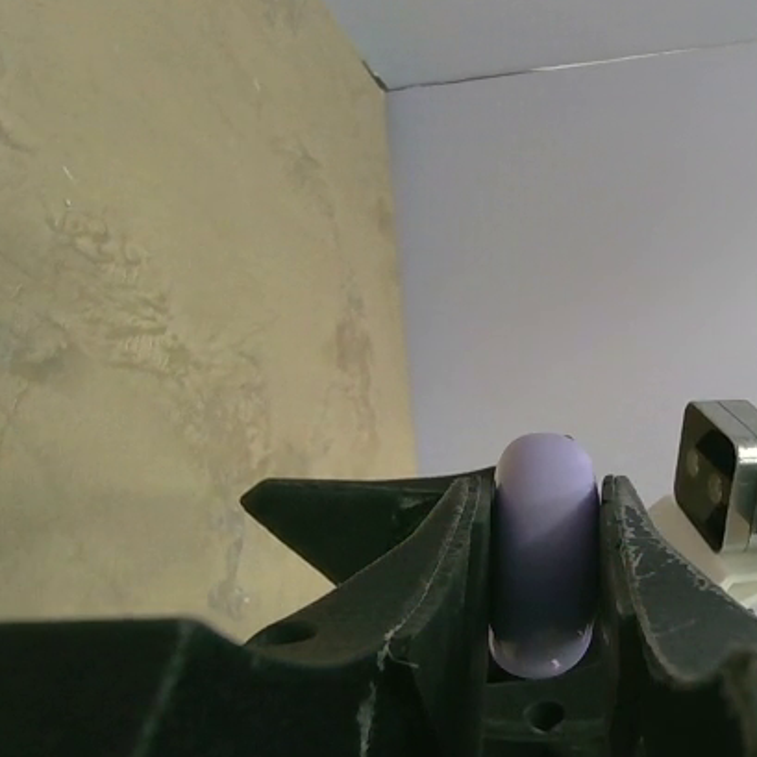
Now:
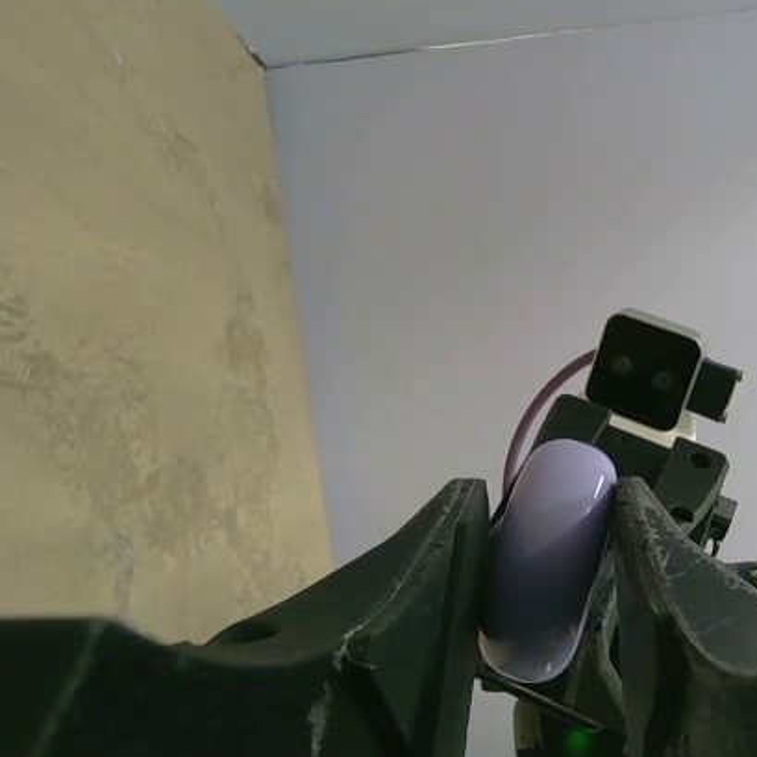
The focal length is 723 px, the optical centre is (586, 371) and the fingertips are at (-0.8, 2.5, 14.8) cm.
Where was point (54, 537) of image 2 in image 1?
[179, 508]
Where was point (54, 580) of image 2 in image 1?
[176, 546]
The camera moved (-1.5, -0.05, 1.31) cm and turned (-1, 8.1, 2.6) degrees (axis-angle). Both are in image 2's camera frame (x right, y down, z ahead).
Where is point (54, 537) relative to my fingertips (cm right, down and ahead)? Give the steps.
In image 1: (179, 508)
Lens distortion: too large to triangulate
Depth by eye ≈ 29.0 cm
Right of the camera ≈ -21.7 cm
Down from the camera ≈ 6.8 cm
From the fingertips = (right, down, depth) - fingertips = (-21.7, 6.8, 29.0) - (-0.8, 2.5, 14.8) = (-20.9, 4.3, 14.2) cm
Is that point where the fingertips would close? no
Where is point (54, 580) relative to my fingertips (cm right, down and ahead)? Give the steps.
In image 1: (176, 546)
Lens distortion: too large to triangulate
Depth by eye ≈ 28.6 cm
Right of the camera ≈ -21.4 cm
Down from the camera ≈ 8.4 cm
From the fingertips = (right, down, depth) - fingertips = (-21.4, 8.4, 28.6) - (-0.8, 2.5, 14.8) = (-20.6, 5.9, 13.8) cm
Is that point where the fingertips would close? no
